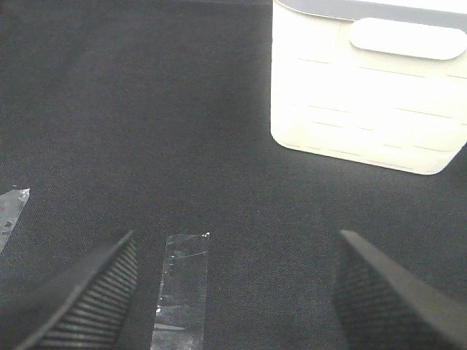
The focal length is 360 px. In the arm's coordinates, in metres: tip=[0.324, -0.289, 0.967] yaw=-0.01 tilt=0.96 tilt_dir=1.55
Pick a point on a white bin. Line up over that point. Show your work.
White bin: pixel (368, 87)
Spot straight below the gripper: below the image
Offset right in the image ≈ 0.132 m
Offset up in the image ≈ 0.208 m
Image right, in the arm's axes = (cos(yaw), sin(yaw)) = (cos(-0.01), sin(-0.01)) = (1.000, -0.010)
Image up, in the arm's axes = (-sin(yaw), cos(yaw)) = (0.010, 1.000)
Move = offset right * image right + offset up * image up = 0.132 * (1.000, -0.010) + 0.208 * (0.010, 1.000) = (0.134, 0.207) m
Target = tip + move = (0.324, -0.289) + (0.134, 0.207) = (0.458, -0.082) m
Length of the move = sqrt(0.134^2 + 0.207^2) = 0.247 m
Lined up before the move (within 0.02 m)? 0.247 >= 0.02, so no
